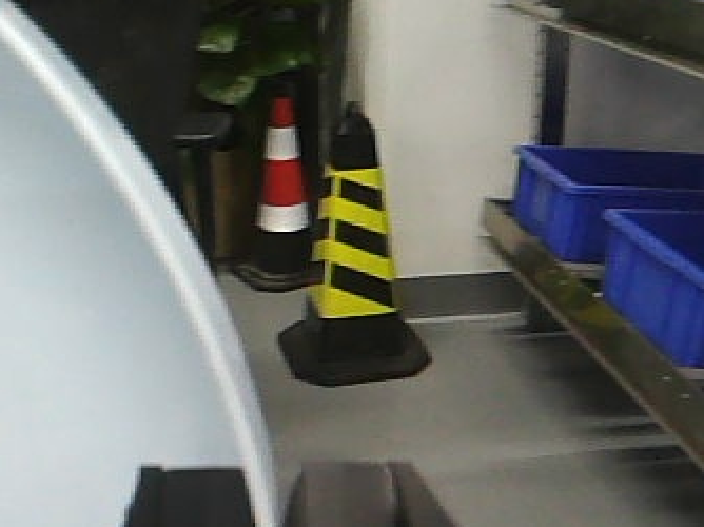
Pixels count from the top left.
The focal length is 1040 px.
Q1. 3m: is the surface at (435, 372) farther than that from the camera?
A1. no

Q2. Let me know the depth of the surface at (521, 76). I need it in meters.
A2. About 2.401m.

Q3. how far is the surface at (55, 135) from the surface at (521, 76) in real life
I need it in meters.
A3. About 2.353m apart.

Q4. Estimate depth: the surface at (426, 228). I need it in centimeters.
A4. It's about 251.1cm away.

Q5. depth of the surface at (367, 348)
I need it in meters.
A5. About 2.355m.

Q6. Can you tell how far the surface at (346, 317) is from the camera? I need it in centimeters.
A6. I'd estimate 232.2cm.

